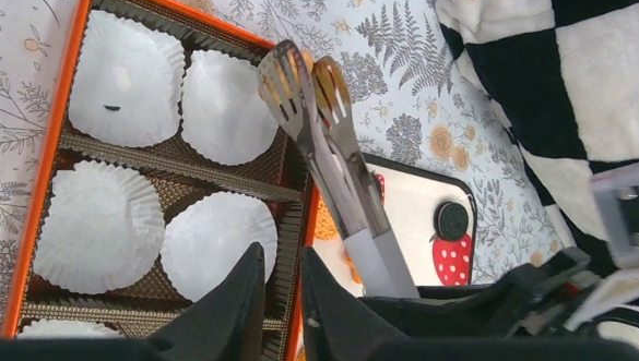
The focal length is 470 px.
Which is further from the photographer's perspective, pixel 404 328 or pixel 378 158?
pixel 378 158

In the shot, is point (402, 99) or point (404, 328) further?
point (402, 99)

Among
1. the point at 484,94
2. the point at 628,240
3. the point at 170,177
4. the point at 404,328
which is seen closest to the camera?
the point at 628,240

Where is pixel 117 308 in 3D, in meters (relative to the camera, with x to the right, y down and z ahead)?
(-0.136, 0.086, 0.305)

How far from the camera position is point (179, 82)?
14.45 inches

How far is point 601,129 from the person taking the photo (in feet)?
1.61

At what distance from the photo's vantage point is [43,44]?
0.31 meters

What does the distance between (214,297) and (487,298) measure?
161 millimetres

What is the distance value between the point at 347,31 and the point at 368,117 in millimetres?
89

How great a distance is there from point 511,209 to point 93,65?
1.777 feet

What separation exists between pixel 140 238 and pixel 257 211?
3.89 inches

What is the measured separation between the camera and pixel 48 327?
28.7 cm

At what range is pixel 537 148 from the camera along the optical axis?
1.858 feet

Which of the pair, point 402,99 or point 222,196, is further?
point 402,99

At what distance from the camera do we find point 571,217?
0.63 meters

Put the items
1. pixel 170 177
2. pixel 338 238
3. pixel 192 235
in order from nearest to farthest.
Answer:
pixel 170 177
pixel 192 235
pixel 338 238

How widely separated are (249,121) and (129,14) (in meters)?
0.13

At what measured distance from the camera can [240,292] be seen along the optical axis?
0.333ft

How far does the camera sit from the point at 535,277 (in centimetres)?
21.2

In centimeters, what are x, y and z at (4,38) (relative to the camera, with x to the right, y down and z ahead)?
(-20.8, -9.4, 29.8)

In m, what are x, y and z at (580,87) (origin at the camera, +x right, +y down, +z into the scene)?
(0.258, -0.092, 0.482)

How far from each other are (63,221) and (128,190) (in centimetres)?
4.9

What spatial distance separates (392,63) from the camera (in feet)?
1.70
